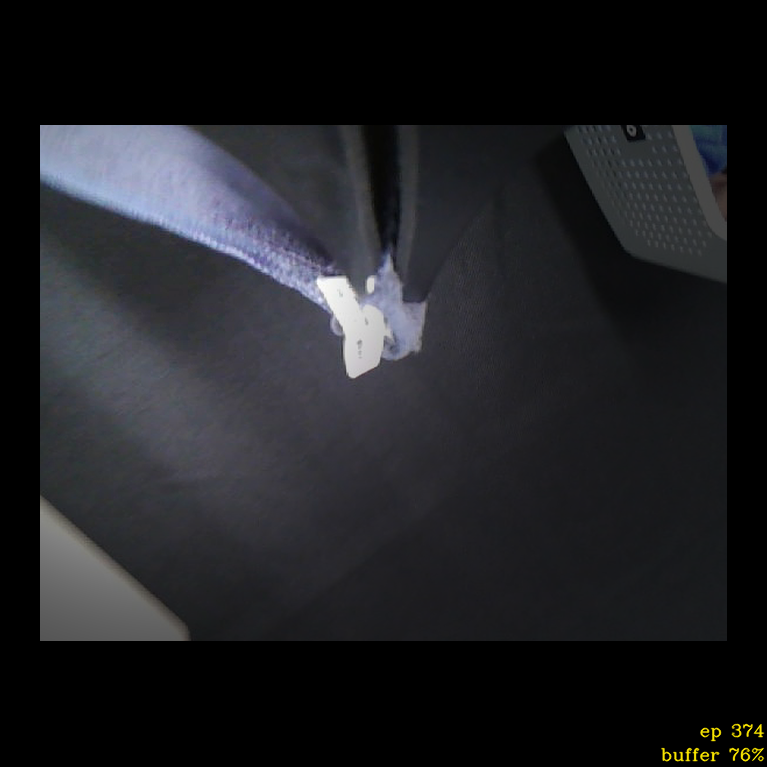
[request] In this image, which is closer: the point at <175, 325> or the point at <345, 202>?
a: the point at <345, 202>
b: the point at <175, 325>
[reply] a
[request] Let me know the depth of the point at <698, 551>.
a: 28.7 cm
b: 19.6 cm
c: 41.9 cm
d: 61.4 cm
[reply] d
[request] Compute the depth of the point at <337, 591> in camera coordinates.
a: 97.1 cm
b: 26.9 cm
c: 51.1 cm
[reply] c
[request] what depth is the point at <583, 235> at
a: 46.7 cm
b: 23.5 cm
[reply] a
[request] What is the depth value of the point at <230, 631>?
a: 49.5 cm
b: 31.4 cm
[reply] a
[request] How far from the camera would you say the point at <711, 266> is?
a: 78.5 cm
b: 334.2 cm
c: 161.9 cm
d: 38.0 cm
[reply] d
